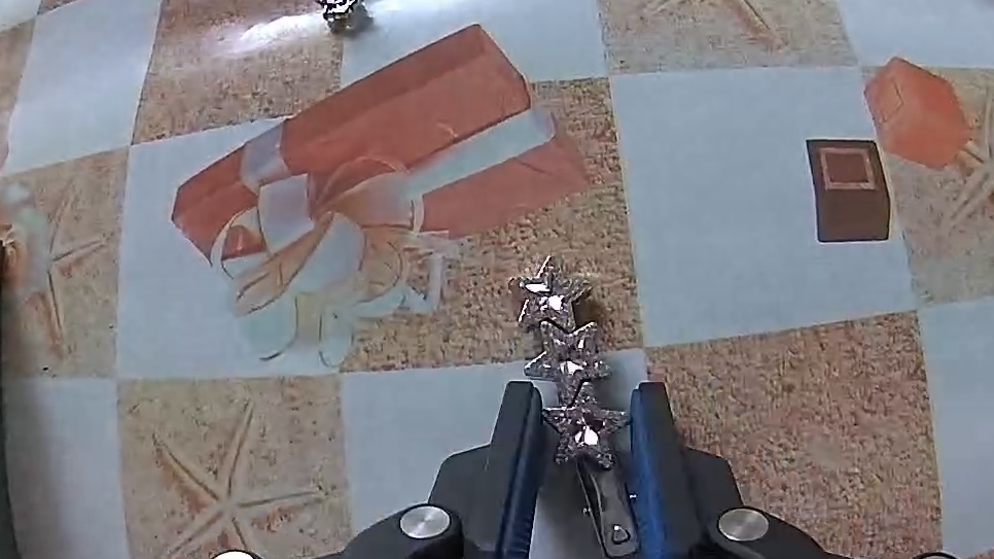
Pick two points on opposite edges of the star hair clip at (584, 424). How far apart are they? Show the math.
Real size ≈ 6.4 cm
Edges: (537, 267), (625, 556)
Apparent size = sqrt((625 - 537)^2 + (556 - 267)^2) = 302 px
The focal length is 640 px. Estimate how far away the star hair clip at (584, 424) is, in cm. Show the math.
Depth = focal length * real size / apparent size = 640 * 6.4 / 302 = 13.6 cm
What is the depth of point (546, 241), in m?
0.139
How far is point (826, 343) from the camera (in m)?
0.134
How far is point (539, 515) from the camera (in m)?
0.124
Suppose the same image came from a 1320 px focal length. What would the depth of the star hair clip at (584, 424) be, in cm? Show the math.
Depth = focal length * real size / apparent size = 1320 * 6.4 / 302 = 28.0 cm
